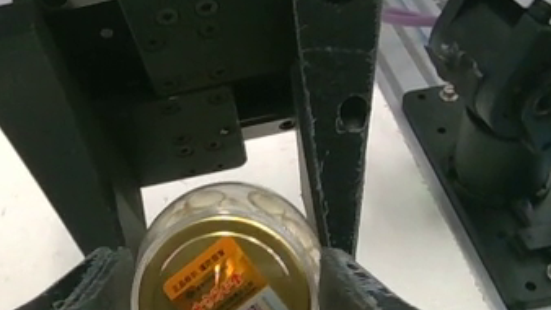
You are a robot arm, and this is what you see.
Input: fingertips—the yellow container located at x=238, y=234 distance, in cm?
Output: roughly 1.5 cm
